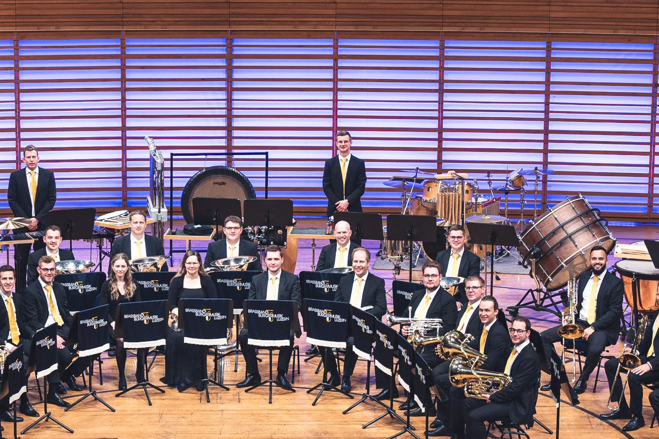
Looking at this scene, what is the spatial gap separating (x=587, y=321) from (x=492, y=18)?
7.32 meters

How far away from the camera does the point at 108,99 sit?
60.8 ft

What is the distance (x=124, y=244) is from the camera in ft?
43.2

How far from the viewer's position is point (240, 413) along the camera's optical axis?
1165cm

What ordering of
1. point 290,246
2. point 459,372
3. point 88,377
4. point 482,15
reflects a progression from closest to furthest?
1. point 459,372
2. point 88,377
3. point 290,246
4. point 482,15

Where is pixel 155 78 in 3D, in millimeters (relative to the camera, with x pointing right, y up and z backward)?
(-2524, 2042, -18610)

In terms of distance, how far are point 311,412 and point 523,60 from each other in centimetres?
868

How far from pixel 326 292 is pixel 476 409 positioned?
8.43ft

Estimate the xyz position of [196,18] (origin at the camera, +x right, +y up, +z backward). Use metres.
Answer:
(-1.89, 2.85, -18.30)

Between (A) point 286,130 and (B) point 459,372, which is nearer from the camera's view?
(B) point 459,372

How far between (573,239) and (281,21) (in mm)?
6750

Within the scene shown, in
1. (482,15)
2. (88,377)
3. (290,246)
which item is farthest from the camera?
(482,15)

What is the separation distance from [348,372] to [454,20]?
7697mm

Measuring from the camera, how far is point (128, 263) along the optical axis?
12394 millimetres

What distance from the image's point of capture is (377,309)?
12.1 meters

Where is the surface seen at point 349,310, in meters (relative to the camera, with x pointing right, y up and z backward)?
(0.18, -0.82, -11.72)

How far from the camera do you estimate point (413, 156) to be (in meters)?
19.0

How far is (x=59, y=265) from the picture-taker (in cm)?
1258

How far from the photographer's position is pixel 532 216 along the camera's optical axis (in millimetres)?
18518

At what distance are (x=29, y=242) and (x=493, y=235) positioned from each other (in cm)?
506

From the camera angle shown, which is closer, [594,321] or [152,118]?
[594,321]

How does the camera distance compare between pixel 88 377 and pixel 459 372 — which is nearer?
pixel 459 372

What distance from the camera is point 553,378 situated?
11102 millimetres
